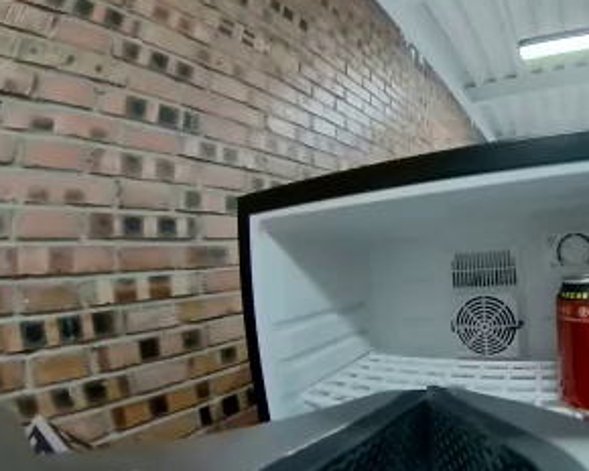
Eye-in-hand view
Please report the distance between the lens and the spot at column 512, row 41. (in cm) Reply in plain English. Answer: Measured from the camera, the spot at column 512, row 41 is 175.1 centimeters away.
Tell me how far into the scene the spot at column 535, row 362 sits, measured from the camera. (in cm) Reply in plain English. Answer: In this image, the depth of the spot at column 535, row 362 is roughly 26.1 centimeters.
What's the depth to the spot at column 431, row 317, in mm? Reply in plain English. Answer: Measured from the camera, the spot at column 431, row 317 is 380 millimeters away.
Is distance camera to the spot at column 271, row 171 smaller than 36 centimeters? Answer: Nope
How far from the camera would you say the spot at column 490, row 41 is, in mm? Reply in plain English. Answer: The depth of the spot at column 490, row 41 is 1837 millimeters.
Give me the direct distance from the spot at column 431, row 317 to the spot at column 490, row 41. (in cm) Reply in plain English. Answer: The spot at column 490, row 41 lies at a distance from the spot at column 431, row 317 of about 254.1 centimeters.
